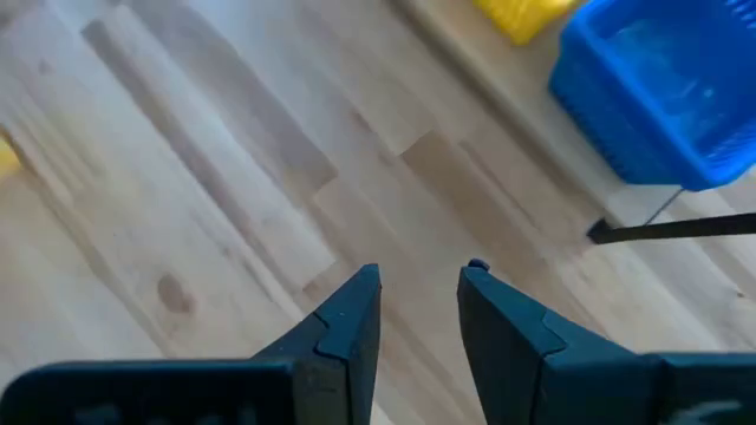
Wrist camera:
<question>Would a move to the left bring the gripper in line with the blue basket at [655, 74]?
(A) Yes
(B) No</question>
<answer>B</answer>
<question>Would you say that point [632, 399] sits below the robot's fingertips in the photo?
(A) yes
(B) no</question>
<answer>A</answer>
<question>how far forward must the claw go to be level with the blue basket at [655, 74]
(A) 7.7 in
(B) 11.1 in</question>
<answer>A</answer>
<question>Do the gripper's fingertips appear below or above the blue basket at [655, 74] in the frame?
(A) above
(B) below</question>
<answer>B</answer>
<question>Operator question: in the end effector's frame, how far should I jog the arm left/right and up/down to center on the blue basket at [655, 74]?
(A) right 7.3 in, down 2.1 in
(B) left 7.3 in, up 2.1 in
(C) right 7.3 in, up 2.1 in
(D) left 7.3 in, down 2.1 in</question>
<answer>C</answer>
